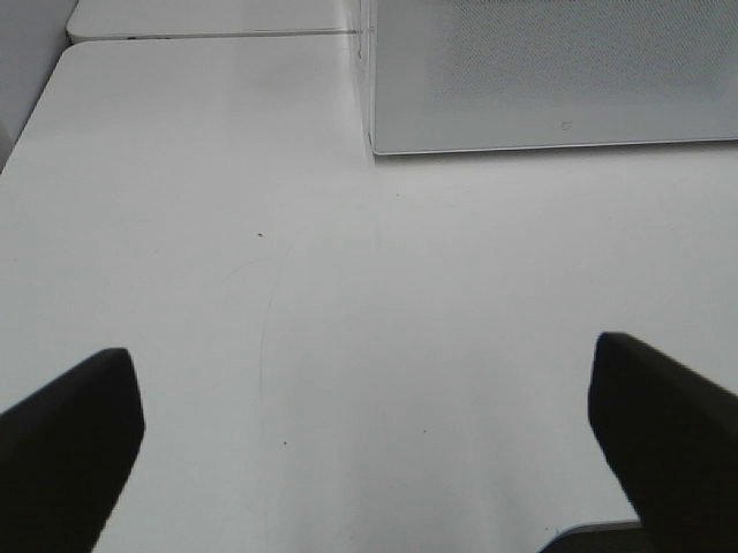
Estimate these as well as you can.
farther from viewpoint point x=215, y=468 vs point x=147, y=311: Point x=147, y=311
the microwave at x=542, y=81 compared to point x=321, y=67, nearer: The microwave at x=542, y=81
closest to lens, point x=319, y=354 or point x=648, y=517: Point x=648, y=517
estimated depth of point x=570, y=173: 539 mm
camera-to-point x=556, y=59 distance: 472 mm
